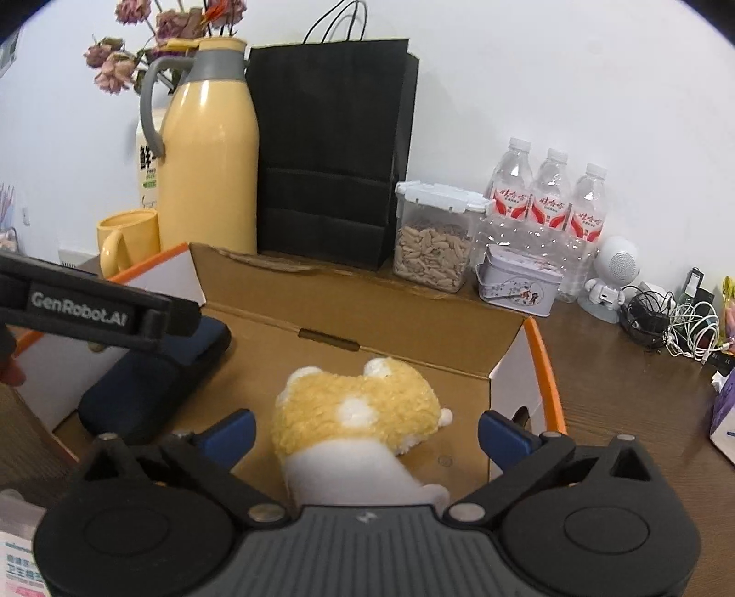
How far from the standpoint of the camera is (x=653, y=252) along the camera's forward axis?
1.406 feet

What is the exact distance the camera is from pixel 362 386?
179 millimetres

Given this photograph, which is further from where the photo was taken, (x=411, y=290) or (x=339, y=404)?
(x=411, y=290)

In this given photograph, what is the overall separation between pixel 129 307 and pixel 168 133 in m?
0.336

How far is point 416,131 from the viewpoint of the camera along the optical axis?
464mm

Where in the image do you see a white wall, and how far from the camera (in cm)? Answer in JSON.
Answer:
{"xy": [551, 92], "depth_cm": 36.8}

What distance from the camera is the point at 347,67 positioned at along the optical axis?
34.7 cm

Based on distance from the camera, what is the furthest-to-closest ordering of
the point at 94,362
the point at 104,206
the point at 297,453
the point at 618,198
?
the point at 104,206
the point at 618,198
the point at 94,362
the point at 297,453

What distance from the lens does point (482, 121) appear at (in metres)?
0.427

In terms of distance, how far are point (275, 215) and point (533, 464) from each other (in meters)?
0.485

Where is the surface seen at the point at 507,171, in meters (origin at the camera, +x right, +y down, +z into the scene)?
(0.205, -0.234, 0.433)

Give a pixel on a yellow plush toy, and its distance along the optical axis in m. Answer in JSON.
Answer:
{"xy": [354, 409], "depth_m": 0.164}

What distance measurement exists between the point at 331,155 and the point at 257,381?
319 mm

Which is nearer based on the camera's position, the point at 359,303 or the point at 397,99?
the point at 359,303

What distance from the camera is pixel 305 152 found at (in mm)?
422

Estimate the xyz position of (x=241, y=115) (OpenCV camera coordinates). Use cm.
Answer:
(-15.0, -25.5, 32.5)

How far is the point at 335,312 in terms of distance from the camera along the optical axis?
295 millimetres

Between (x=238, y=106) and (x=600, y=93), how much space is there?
52.4cm

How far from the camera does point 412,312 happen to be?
10.80 inches
